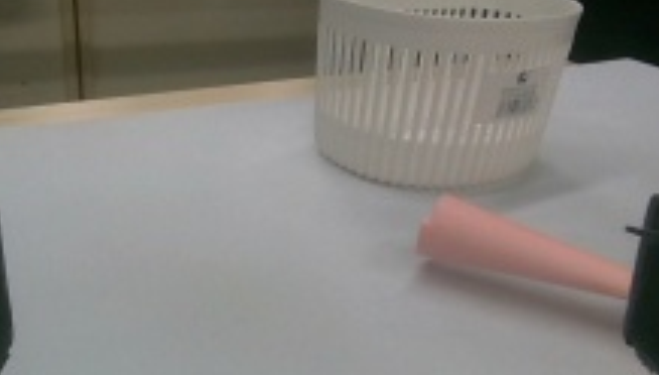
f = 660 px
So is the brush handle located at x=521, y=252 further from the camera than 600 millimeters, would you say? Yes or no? no
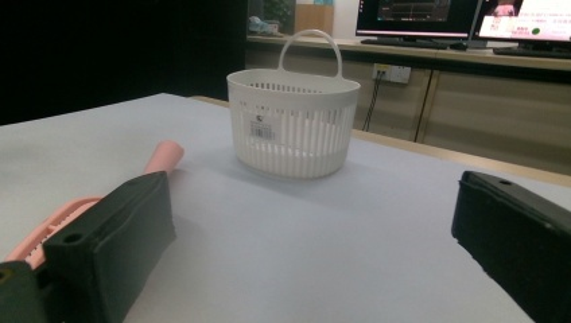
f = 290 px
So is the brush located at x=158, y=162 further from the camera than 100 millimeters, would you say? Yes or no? yes
